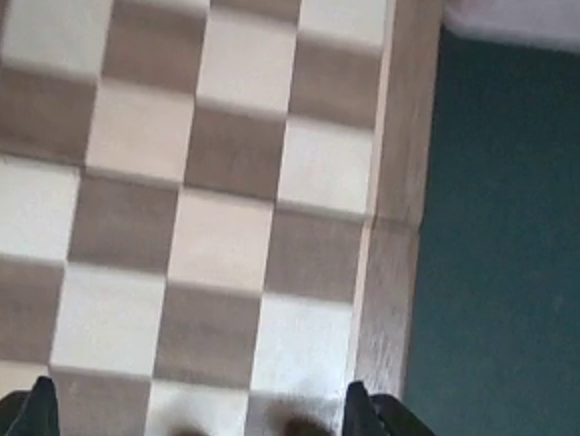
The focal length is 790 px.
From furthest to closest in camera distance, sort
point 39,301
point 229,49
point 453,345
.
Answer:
point 453,345 → point 229,49 → point 39,301

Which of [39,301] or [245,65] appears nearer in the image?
[39,301]

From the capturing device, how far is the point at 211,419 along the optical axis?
0.239 meters

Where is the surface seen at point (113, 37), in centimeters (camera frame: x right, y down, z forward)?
(-5.5, -5.6, 23.5)

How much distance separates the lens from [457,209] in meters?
0.301

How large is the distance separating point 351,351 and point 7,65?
13.9 cm

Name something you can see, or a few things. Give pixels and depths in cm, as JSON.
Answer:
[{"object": "board", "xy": [59, 79], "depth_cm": 22.9}]

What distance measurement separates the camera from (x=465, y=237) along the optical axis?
302mm

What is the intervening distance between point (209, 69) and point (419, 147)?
76mm

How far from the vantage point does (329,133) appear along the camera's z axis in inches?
10.15

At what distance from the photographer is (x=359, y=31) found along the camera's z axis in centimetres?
26.5

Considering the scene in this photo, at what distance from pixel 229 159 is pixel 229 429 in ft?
0.270

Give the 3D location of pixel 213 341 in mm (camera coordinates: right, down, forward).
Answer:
(-24, 37, 241)

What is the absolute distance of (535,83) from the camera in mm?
317

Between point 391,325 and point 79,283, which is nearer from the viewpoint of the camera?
point 79,283

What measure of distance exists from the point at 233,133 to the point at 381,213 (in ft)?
0.183

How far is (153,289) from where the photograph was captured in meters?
0.235

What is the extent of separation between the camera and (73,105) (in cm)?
23.0
